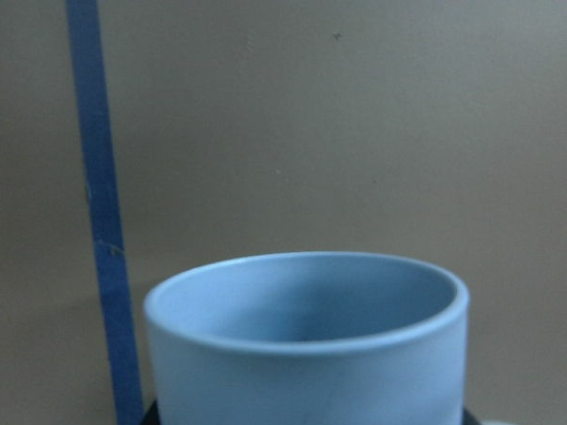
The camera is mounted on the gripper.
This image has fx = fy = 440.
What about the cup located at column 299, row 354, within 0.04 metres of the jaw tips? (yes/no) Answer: no
